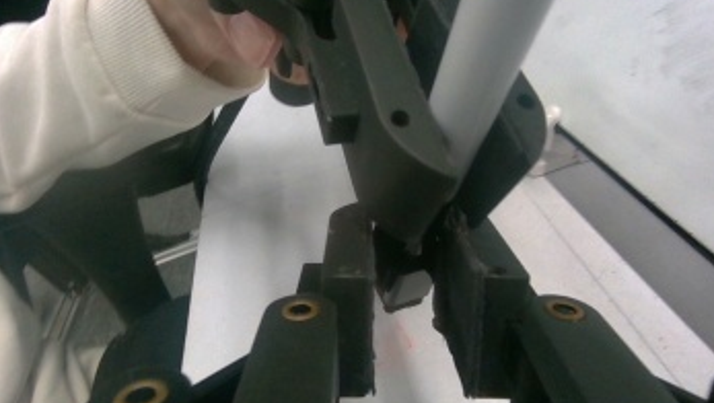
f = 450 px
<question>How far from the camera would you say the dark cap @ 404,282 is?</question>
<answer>Approx. 0.108 m</answer>
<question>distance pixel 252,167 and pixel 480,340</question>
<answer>Approx. 0.299 m</answer>
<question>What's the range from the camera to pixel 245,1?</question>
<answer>Approx. 0.092 m</answer>
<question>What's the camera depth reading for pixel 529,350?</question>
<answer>Approx. 0.066 m</answer>
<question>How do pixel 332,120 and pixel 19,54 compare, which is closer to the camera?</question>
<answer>Pixel 332,120</answer>
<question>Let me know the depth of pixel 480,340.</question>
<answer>Approx. 0.074 m</answer>
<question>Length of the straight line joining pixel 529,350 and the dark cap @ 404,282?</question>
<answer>Approx. 0.045 m</answer>
